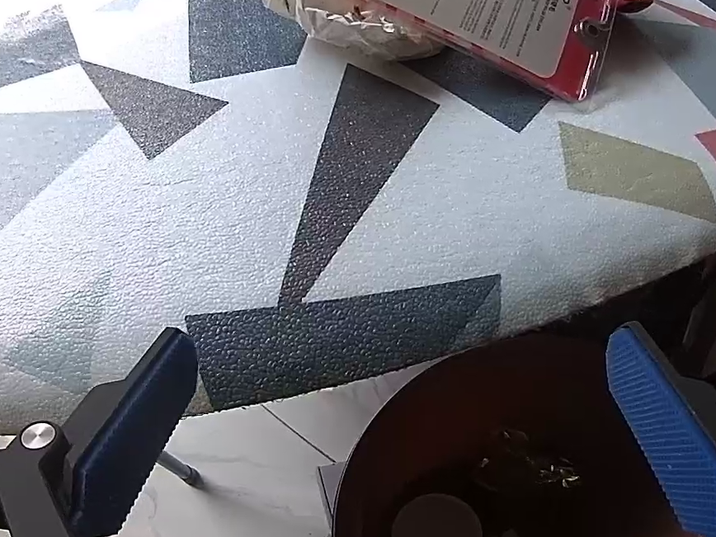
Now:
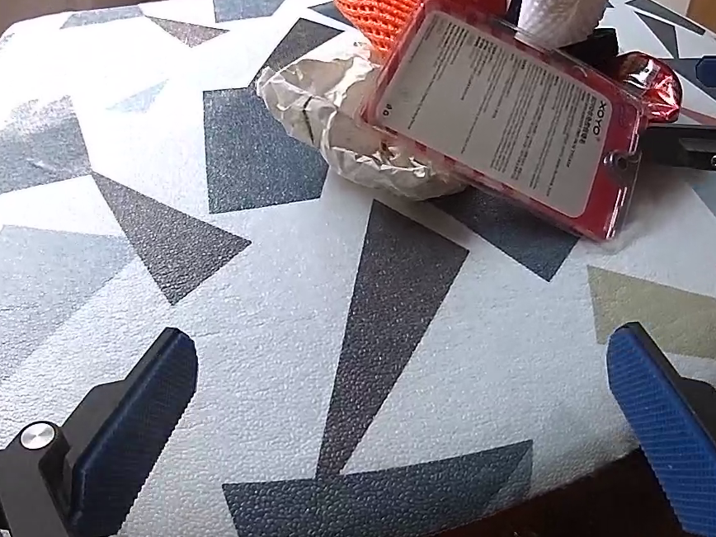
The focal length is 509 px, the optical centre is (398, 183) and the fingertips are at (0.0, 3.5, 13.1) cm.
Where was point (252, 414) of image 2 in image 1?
[218, 249]
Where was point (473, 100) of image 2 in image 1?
out of view
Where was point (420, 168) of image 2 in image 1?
[389, 25]
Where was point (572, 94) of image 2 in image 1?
out of view
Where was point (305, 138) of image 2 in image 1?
[282, 8]
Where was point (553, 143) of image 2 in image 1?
[522, 8]
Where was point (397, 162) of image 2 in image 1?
[367, 20]
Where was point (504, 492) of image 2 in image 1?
[471, 327]
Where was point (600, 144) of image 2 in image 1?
[570, 13]
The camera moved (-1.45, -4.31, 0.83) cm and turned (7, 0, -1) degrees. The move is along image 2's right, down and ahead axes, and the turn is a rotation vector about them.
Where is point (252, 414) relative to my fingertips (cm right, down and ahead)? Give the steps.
Same point in image 1: (218, 249)
Lens distortion: too large to triangulate
Estimated depth ~ 18.1 cm
Right of the camera ~ -5.8 cm
Down from the camera ~ 9.2 cm
Offset = (right, down, depth) - fingertips = (-5.8, 9.2, 18.1) - (0.0, 3.5, 13.1) = (-5.8, 5.7, 5.0) cm
Would the fingertips close on that exact spot? no
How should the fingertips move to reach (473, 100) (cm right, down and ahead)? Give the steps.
Same point in image 1: out of view, so can't triangulate
Estimated depth ~ 28.2 cm
Right of the camera = (x - centre x) * depth / focal length = (473 - 398) * 28.2 / 509 = 4.2 cm
Down from the camera = (y - centre y) * depth / focal length = (100 - 183) * 28.2 / 509 = -4.6 cm
Offset = (right, down, depth) - fingertips = (4.2, -4.6, 28.2) - (0.0, 3.5, 13.1) = (4.2, -8.1, 15.1) cm
Would the fingertips close on that exact spot? no
